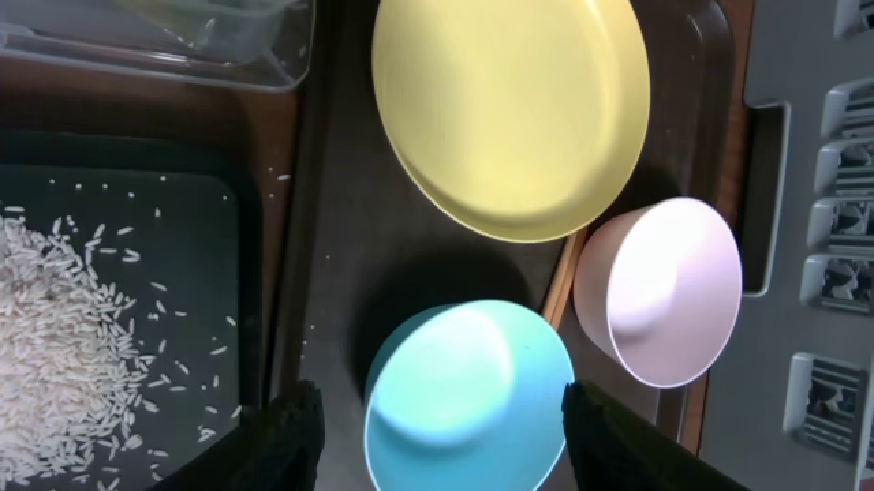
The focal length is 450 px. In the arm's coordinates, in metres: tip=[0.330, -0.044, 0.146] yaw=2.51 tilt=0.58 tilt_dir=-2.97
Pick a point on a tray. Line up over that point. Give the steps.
Tray: pixel (195, 244)
Spot straight below the gripper: (319, 296)
Error right in the image ≈ -0.057 m
Error up in the image ≈ 0.027 m
Image right, in the arm's axes = (cos(yaw), sin(yaw)) = (cos(2.51), sin(2.51)) = (-0.807, 0.590)
Image up, in the arm's axes = (-sin(yaw), cos(yaw)) = (-0.590, -0.807)
Move = error right × image right + error up × image up = -0.057 × (-0.807, 0.590) + 0.027 × (-0.590, -0.807) = (0.030, -0.055) m
Goal = tip + move = (0.330, -0.044) + (0.030, -0.055) = (0.360, -0.099) m
Distance to move = √(0.030² + (-0.055)²) = 0.063 m
Lined up before moving (within 0.02 m)? 0.063 ≥ 0.02, so no
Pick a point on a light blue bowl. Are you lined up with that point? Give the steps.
Light blue bowl: pixel (471, 370)
Spot straight below the gripper: (319, 296)
Error right in the image ≈ 0.090 m
Error up in the image ≈ -0.050 m
Image right, in the arm's axes = (cos(yaw), sin(yaw)) = (cos(2.51), sin(2.51)) = (-0.807, 0.590)
Image up, in the arm's axes = (-sin(yaw), cos(yaw)) = (-0.590, -0.807)
Move = error right × image right + error up × image up = 0.090 × (-0.807, 0.590) + (-0.050) × (-0.590, -0.807) = (-0.043, 0.093) m
Goal = tip + move = (0.330, -0.044) + (-0.043, 0.093) = (0.287, 0.049) m
Distance to move = √((-0.043)² + 0.093²) = 0.102 m
Lined up (within 0.02 m)? 0.102 ≥ 0.02, so no
